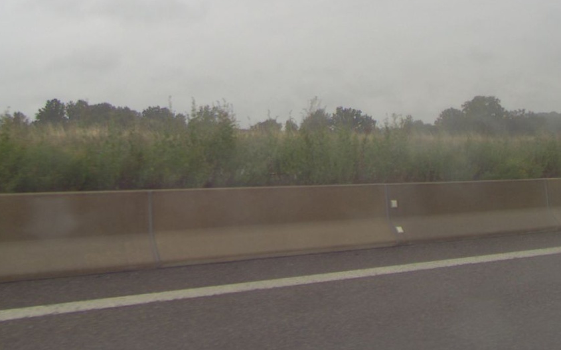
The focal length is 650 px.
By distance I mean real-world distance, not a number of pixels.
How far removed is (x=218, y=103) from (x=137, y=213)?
82.2 inches

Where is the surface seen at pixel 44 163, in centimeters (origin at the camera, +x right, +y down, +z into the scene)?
(-263, -12, 711)

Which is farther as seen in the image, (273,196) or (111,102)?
(273,196)

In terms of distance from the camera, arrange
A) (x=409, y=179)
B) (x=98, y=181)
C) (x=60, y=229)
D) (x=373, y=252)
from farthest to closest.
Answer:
(x=409, y=179) → (x=373, y=252) → (x=98, y=181) → (x=60, y=229)

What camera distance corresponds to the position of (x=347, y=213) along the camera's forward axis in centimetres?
875

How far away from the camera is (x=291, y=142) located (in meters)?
9.19

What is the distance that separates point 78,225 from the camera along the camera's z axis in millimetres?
6682

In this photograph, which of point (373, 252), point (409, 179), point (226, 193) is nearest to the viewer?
point (226, 193)

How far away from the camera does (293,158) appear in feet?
29.3

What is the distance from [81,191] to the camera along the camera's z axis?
6816mm

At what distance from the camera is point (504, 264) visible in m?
7.68

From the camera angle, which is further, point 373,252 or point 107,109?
point 373,252

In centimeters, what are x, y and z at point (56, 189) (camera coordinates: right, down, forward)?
(-238, 14, 678)

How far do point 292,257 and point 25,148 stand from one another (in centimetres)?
329

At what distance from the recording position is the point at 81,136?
7454 millimetres

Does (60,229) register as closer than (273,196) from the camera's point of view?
Yes

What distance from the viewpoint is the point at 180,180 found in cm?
791

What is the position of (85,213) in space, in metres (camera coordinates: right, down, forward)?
(-2.07, 0.40, 6.82)

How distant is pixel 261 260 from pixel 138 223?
153 cm

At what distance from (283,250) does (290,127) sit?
1.86 m

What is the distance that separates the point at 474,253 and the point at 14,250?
17.6 feet

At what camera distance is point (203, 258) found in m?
7.35

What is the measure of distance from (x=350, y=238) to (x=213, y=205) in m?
1.97
